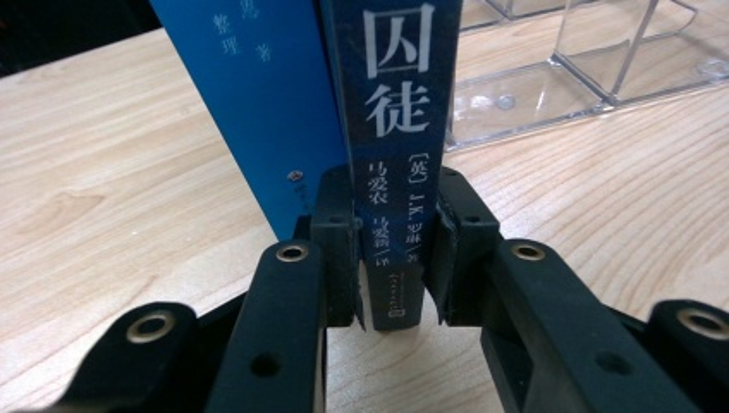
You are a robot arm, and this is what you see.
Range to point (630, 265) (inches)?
5in.
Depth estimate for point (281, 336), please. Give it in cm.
I'd say 6cm.
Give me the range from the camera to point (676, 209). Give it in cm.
It's 14cm away.
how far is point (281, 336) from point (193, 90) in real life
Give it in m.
Looks like 0.22m.
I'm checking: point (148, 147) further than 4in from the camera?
Yes
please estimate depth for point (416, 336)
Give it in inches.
5in.
